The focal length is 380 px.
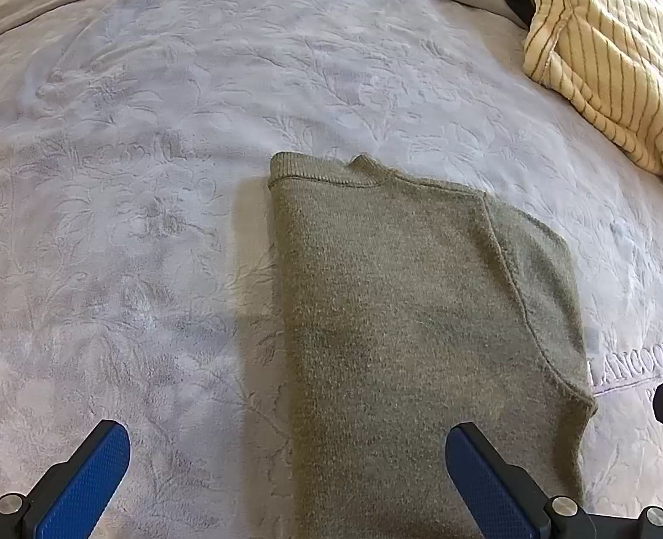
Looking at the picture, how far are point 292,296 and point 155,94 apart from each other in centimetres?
26.4

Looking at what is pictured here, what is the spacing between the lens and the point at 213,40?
37.2 cm

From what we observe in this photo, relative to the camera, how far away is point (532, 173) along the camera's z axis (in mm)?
354

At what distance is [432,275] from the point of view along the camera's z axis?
10.35 inches

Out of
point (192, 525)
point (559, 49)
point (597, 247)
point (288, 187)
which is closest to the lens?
point (192, 525)

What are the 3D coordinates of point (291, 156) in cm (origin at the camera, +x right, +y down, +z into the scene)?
(-3.1, -9.2, 29.9)

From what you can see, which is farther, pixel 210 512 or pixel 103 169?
pixel 103 169

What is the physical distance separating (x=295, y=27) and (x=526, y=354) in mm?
424

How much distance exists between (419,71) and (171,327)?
0.372m

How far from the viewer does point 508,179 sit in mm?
347

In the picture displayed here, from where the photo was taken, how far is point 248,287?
0.277 metres

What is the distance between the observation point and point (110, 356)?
0.236 metres

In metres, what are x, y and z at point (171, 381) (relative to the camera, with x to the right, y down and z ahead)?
(-0.110, 0.076, 0.237)

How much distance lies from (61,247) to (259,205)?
17.3 cm

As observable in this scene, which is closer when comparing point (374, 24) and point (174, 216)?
point (174, 216)

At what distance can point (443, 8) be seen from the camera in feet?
1.513

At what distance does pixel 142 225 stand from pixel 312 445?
0.215m

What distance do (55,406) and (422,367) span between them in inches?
10.27

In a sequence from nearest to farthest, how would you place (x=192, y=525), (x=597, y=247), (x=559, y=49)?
1. (x=192, y=525)
2. (x=597, y=247)
3. (x=559, y=49)

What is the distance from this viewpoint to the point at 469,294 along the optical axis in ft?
0.847

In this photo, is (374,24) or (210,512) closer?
(210,512)

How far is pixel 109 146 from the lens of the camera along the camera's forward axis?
302 mm

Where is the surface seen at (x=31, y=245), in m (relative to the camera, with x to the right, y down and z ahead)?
(-0.257, -0.029, 0.255)
